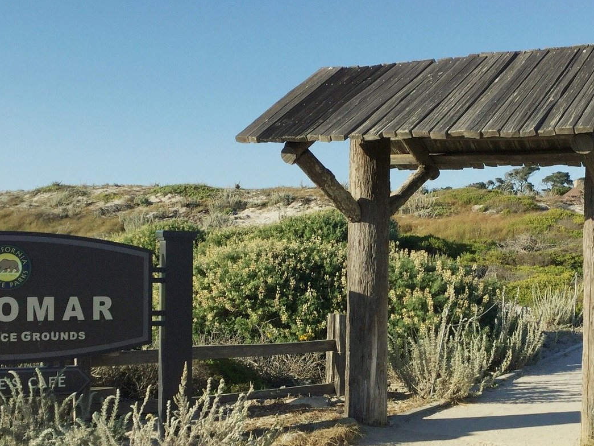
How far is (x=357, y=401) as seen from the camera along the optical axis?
7.67 meters

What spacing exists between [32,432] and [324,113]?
3503 mm

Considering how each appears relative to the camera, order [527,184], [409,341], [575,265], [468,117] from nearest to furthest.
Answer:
[468,117] → [409,341] → [575,265] → [527,184]

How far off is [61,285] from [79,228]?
24.1 metres

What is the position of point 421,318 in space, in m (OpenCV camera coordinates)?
(1.57, 1.20, 10.32)

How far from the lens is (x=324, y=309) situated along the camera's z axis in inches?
424

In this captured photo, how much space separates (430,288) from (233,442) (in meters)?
5.64

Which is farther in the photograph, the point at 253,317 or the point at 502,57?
the point at 253,317

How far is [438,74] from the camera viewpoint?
301 inches

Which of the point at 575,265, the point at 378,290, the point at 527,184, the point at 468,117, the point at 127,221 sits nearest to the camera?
the point at 468,117

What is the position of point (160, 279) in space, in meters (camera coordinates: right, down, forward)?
(-1.18, 0.50, 7.31)

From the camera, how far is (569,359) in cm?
1105

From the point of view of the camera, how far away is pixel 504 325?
10.8 m

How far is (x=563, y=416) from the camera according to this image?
7973 millimetres

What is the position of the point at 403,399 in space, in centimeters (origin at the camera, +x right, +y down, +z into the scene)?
(118, 195, 901)

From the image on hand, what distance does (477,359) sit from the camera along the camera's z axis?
868cm

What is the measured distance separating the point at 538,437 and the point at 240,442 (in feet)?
9.52

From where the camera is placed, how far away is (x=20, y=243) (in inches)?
268

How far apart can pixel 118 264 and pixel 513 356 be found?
18.6 feet

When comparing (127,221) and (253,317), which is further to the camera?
(127,221)

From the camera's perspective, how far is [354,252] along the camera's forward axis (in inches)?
299

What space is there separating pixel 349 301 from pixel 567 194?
37.2 metres
